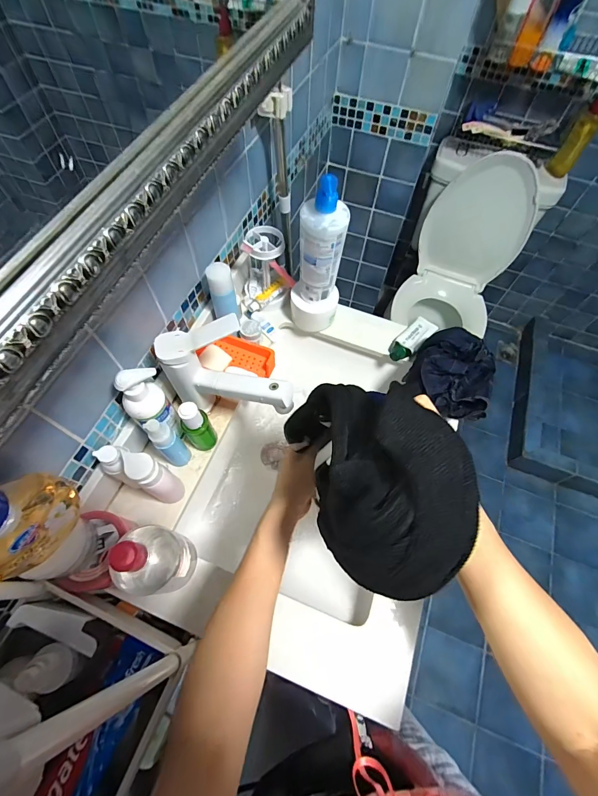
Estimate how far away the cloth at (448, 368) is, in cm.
58.2
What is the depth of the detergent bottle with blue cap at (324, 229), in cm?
54.0
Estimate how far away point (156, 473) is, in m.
0.432
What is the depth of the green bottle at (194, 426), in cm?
50.7
